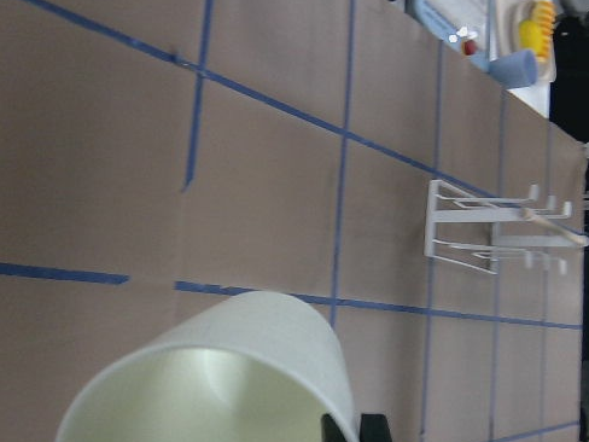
Question: Work out how far point 173,79 is from the camera's viewpoint. [meters] Number only.
Answer: 0.570

Question: Distance of point 3,303 from the lens (meters)? Number only.
Answer: 0.467

Question: Tell me the distance from the viewpoint to point 24,108. [meters] Number only.
Answer: 0.482

Question: Report the point-to-point distance between point 173,79 and point 532,432. [meters] Number only.
Answer: 0.873

Question: how far point 3,303 from point 272,199
[meters] Number only.
Answer: 0.292

Question: Could you estimate how far point 272,199 is from the camera (meters)? Number only.
Answer: 0.641

Question: Which one is more distant from the lens: point 286,416 or point 153,160?
Answer: point 153,160

